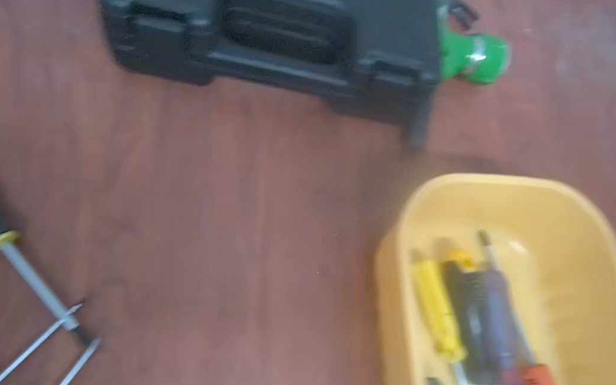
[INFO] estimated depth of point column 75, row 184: 10 in.
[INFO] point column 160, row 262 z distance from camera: 10 in.
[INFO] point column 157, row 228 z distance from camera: 10 in.
